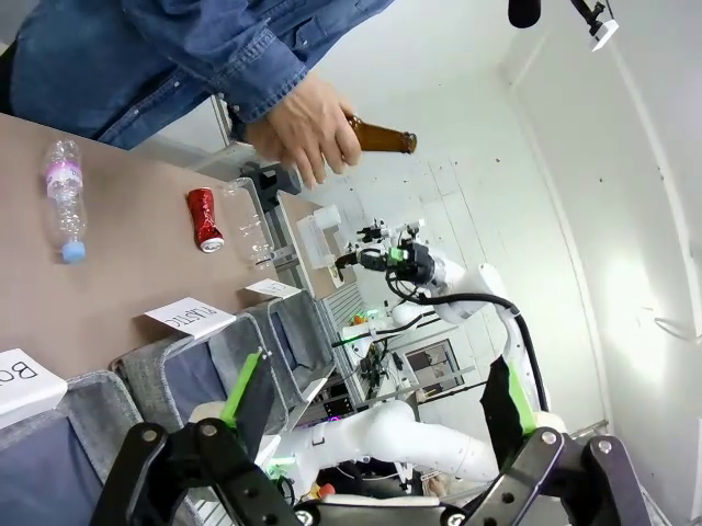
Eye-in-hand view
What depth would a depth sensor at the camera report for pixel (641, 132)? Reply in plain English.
The z-distance from the camera to pixel (641, 132) is 190 centimeters.
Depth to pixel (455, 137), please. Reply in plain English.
Pixel (455, 137) is at a depth of 349 centimeters.
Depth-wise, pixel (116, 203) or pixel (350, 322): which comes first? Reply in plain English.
Pixel (116, 203) and pixel (350, 322) differ in depth, and the closer of them is pixel (116, 203).
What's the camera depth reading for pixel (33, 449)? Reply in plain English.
The depth of pixel (33, 449) is 29 centimeters.
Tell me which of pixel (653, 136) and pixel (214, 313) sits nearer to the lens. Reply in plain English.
Between pixel (653, 136) and pixel (214, 313), the one closer to the camera is pixel (214, 313).
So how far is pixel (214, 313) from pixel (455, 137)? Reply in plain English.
A string stretched from pixel (214, 313) to pixel (455, 137) would measure 338 centimeters.
